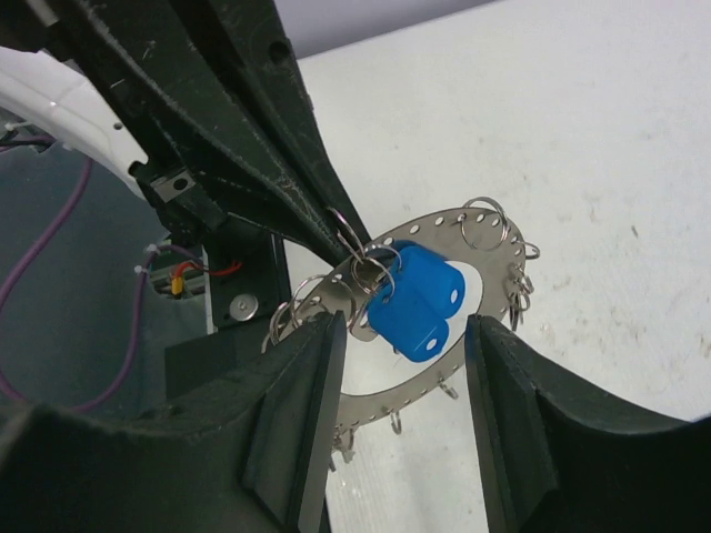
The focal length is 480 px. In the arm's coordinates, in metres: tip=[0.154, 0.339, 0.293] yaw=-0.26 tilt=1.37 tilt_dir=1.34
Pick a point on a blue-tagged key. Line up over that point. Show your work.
Blue-tagged key: at (414, 302)
Spot straight below the gripper: (413, 347)
Error right in the image ≈ 0.001 m
Error up in the image ≈ 0.015 m
Image right, in the arm's axes = (cos(yaw), sin(yaw)) = (cos(-0.26), sin(-0.26)) = (0.966, -0.257)
Image up, in the arm's axes = (-sin(yaw), cos(yaw)) = (0.257, 0.966)
Move = error right × image right + error up × image up = 0.001 × (0.966, -0.257) + 0.015 × (0.257, 0.966) = (0.005, 0.014) m
Goal = tip + move = (0.154, 0.339) + (0.005, 0.014) = (0.159, 0.353) m
Distance to move = √(0.005² + 0.014²) = 0.015 m
Lined up already (within 0.02 m)? 0.015 < 0.02, so yes
